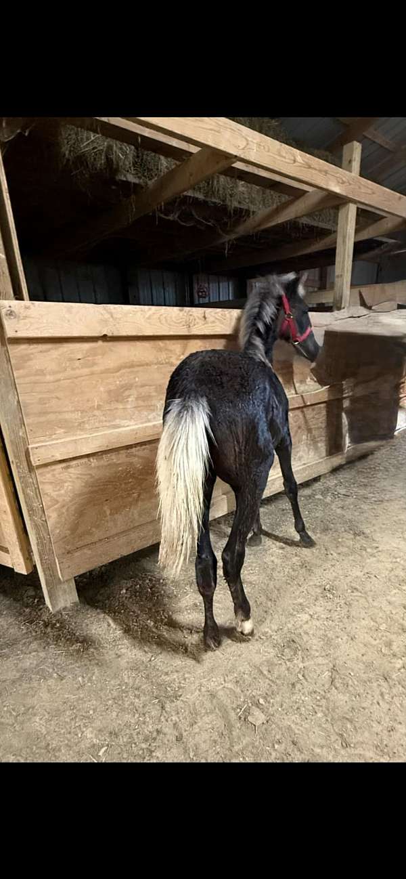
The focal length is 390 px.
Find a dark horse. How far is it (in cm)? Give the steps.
Position in the image: (230, 441)
Endpoints: (206, 645), (267, 277)
Span in the image = √((267 − 206)² + (645 − 277)²) = 373 px
Physical span ≈ 125.0 cm
Distance from the camera = focal length × physical span ÷ span in the image = 390 × 125.0 ÷ 373 = 130.7 cm
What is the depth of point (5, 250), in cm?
127.8
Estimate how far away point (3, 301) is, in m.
1.256
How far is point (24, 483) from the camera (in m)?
1.396
